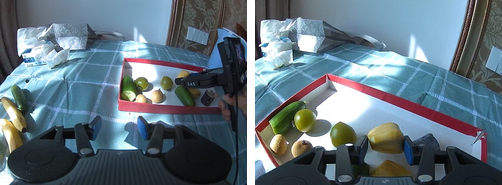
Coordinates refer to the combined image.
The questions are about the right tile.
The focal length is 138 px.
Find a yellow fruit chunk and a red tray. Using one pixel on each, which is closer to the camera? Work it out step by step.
Yellow fruit chunk: pixel (386, 137), depth ≈ 12.5 cm
Red tray: pixel (405, 105), depth ≈ 22.3 cm
Compare the depths: 12.5 < 22.3
Closer: yellow fruit chunk
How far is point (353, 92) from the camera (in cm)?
25.4
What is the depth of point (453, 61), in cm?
43.9
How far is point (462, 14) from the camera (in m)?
0.36
